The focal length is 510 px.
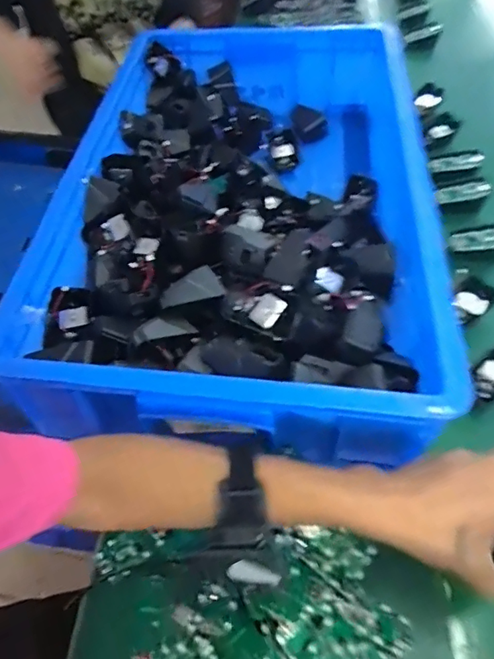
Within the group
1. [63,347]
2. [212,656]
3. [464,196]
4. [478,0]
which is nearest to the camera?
[212,656]

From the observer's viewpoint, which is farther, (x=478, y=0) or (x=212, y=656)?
(x=478, y=0)

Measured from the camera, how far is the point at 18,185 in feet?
3.296

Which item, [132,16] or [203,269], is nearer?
[203,269]

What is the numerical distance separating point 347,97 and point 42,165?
0.642 meters

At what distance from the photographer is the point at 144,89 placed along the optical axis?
2.492ft

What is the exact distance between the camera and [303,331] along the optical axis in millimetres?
480

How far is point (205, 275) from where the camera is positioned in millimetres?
493

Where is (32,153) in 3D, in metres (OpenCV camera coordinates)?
(-0.457, -0.375, 1.015)

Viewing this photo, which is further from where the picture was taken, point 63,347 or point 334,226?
point 334,226

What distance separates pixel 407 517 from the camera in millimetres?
371

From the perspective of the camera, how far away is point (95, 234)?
0.572 metres

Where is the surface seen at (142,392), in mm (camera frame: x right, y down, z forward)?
(-86, 50, 408)

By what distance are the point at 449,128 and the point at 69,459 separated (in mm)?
759

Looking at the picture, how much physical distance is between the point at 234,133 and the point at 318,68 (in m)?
0.187

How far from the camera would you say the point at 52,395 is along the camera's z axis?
0.431m

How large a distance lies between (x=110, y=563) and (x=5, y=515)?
0.592 ft

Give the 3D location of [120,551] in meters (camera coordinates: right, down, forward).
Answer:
(-0.114, 0.196, 0.455)

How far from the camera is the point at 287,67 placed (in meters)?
0.826

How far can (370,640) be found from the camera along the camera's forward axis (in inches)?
16.38

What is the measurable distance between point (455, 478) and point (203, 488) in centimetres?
18.2

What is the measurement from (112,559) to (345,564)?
0.663 ft

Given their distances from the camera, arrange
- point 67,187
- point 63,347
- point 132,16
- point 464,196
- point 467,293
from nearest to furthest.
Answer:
point 63,347, point 67,187, point 467,293, point 464,196, point 132,16
